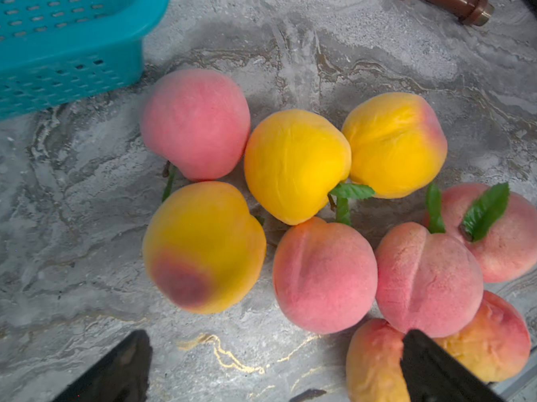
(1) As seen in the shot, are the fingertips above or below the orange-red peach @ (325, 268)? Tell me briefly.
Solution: In the shot, the fingertips are below the orange-red peach @ (325, 268).
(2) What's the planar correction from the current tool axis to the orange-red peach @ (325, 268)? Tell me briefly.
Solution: Move 0.030 m right and 0.029 m down.
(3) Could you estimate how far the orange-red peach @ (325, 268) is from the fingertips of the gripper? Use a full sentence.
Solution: The orange-red peach @ (325, 268) is located 0.083 m from the end effector's fingertips.
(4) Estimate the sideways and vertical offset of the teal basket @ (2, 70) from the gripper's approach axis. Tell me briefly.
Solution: The gripper should go 0.118 m left and 0.081 m up.
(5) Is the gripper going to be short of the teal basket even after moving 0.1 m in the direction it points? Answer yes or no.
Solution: No
